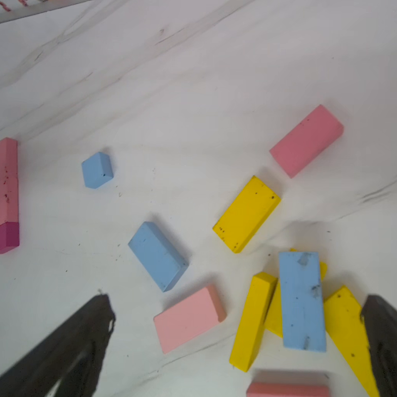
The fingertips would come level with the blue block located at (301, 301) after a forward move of 6.3 centimetres.
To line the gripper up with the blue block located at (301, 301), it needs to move 4.7 centimetres right.
